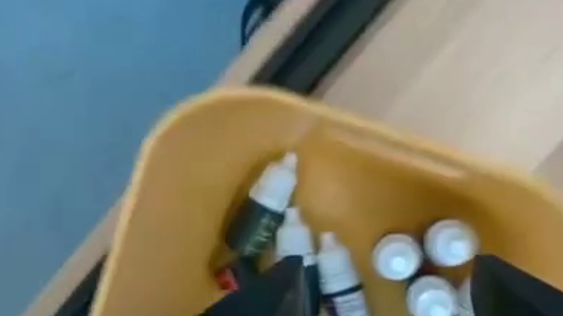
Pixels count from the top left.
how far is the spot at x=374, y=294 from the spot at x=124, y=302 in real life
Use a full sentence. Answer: Going straight from the spot at x=124, y=302 to the spot at x=374, y=294 covers 10.4 cm.
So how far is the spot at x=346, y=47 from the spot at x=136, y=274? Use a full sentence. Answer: The spot at x=136, y=274 lies at a distance from the spot at x=346, y=47 of about 12.3 cm.
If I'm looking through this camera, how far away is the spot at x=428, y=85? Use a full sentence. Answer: The distance from the camera to the spot at x=428, y=85 is 20.5 cm.
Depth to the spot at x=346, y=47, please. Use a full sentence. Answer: Seen from the camera, the spot at x=346, y=47 lies at a depth of 20.3 cm.
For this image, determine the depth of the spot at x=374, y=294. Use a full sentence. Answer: Seen from the camera, the spot at x=374, y=294 lies at a depth of 20.2 cm.
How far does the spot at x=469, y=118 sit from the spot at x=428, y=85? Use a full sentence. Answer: The spot at x=428, y=85 and the spot at x=469, y=118 sit about 2.3 cm from each other.
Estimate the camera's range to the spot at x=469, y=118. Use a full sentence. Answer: The range from the camera to the spot at x=469, y=118 is 20.0 cm.
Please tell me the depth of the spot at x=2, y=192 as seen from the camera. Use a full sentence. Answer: The distance between the lens and the spot at x=2, y=192 is 92.4 cm.
